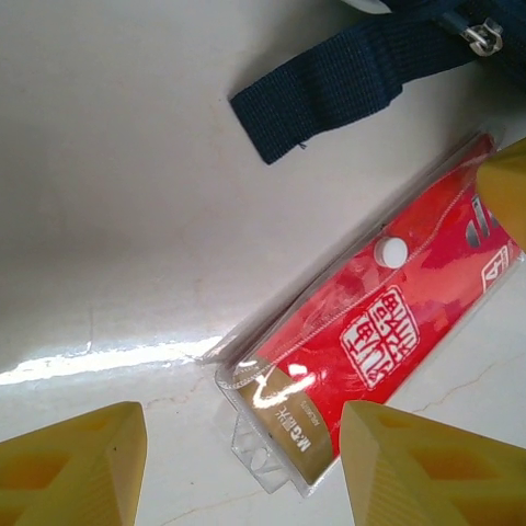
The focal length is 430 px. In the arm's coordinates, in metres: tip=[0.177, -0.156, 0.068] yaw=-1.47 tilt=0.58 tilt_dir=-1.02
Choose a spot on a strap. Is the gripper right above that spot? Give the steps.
Strap: at (349, 77)
Spot straight below the gripper: (157, 342)
Error right in the picture ≈ 0.058 m
Error up in the picture ≈ 0.082 m
Picture right, in the arm's axes = (cos(yaw), sin(yaw)) = (cos(-1.47), sin(-1.47)) = (0.101, -0.995)
Picture up, in the arm's axes = (-sin(yaw), cos(yaw)) = (0.995, 0.101)
Move = error right × picture right + error up × picture up = 0.058 × (0.101, -0.995) + 0.082 × (0.995, 0.101) = (0.087, -0.049) m
Goal = tip + move = (0.177, -0.156) + (0.087, -0.049) = (0.264, -0.205) m
Length of the move = √(0.087² + (-0.049)²) = 0.100 m
Lined up (within 0.02 m)? 0.100 ≥ 0.02, so no
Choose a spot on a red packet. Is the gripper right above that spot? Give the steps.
Red packet: at (358, 331)
Spot straight below the gripper: (157, 342)
Error right in the picture ≈ 0.081 m
Error up in the picture ≈ -0.010 m, ignoring height (the point only appears above the landing spot because of the viewpoint)
Picture right, in the arm's axes = (cos(yaw), sin(yaw)) = (cos(-1.47), sin(-1.47)) = (0.101, -0.995)
Picture up, in the arm's axes = (-sin(yaw), cos(yaw)) = (0.995, 0.101)
Move = error right × picture right + error up × picture up = 0.081 × (0.101, -0.995) + (-0.010) × (0.995, 0.101) = (-0.002, -0.082) m
Goal = tip + move = (0.177, -0.156) + (-0.002, -0.082) = (0.175, -0.238) m
Length of the move = √((-0.002)² + (-0.082)²) = 0.082 m
Lined up (within 0.02 m)? 0.082 ≥ 0.02, so no
